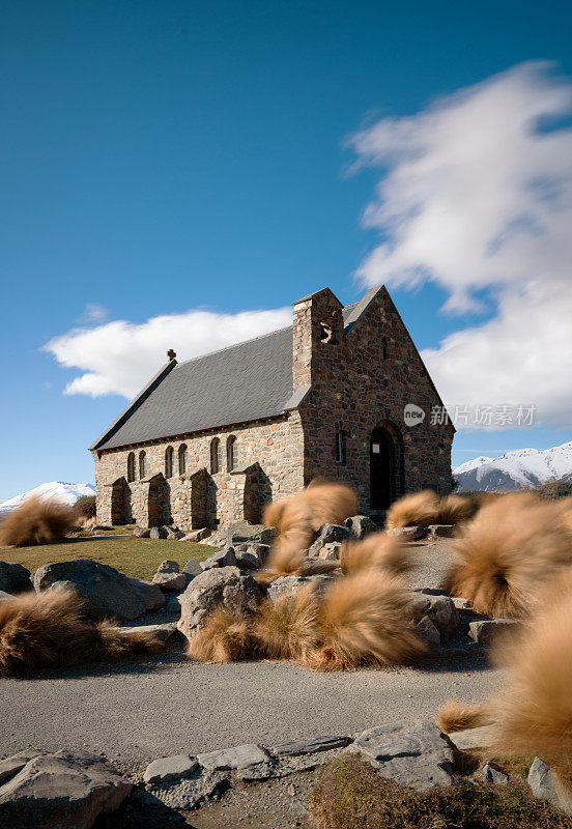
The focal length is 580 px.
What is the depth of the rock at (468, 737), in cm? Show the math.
Endpoints: (449, 740), (493, 731)
Actual size ≈ 33.6 cm
Size in pixels = sqrt((493 - 449)^2 + (740 - 731)^2) = 45 px
Distance from the camera = focal length * actual size / size in pixels = 580 * 33.6 / 45 = 433.1 cm
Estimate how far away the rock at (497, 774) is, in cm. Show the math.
Endpoints: (482, 769), (506, 784)
Actual size ≈ 18.5 cm
Size in pixels = sqrt((506 - 482)^2 + (784 - 769)^2) = 28 px
Distance from the camera = focal length * actual size / size in pixels = 580 * 18.5 / 28 = 383.2 cm
